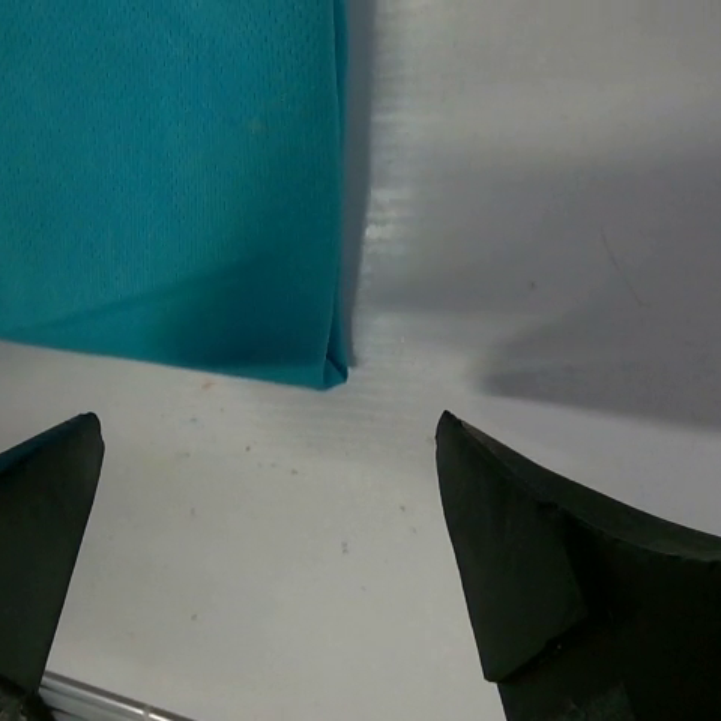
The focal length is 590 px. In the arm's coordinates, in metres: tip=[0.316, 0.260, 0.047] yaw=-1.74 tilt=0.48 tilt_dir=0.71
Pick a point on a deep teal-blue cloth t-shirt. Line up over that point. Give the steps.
Deep teal-blue cloth t-shirt: pixel (96, 176)
Where the gripper would land: (307, 370)
Gap right in the image: about -0.060 m
Gap up in the image: about 0.051 m
Image right, in the arm's axes = (cos(yaw), sin(yaw)) = (cos(-1.74), sin(-1.74)) = (-0.168, -0.986)
Image up, in the arm's axes = (-sin(yaw), cos(yaw)) = (0.986, -0.168)
Move = gap right * image right + gap up * image up = -0.060 * (-0.168, -0.986) + 0.051 * (0.986, -0.168) = (0.060, 0.051) m
Target = tip + move = (0.316, 0.260) + (0.060, 0.051) = (0.376, 0.311) m
Distance to move = sqrt(0.060^2 + 0.051^2) = 0.079 m
Lined up before moving (within 0.02 m)? 0.079 >= 0.02, so no
